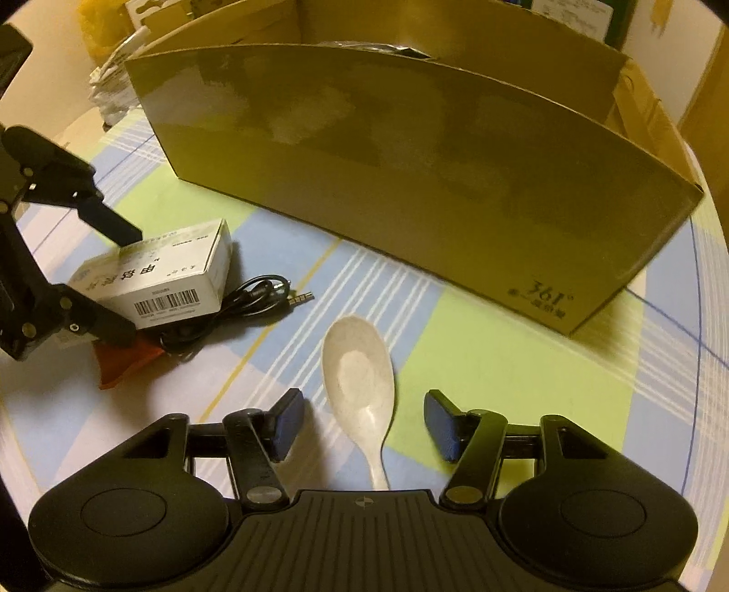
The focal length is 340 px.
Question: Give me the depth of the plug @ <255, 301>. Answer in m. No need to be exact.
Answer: 0.19m

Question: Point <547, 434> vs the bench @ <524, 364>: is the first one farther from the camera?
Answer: No

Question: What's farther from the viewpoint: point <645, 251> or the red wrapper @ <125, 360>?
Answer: The red wrapper @ <125, 360>

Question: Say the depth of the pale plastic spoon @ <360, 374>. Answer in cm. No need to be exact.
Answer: 16cm

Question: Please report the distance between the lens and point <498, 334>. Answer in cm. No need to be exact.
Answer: 19cm

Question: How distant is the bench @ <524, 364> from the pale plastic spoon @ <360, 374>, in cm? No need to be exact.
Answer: 10cm

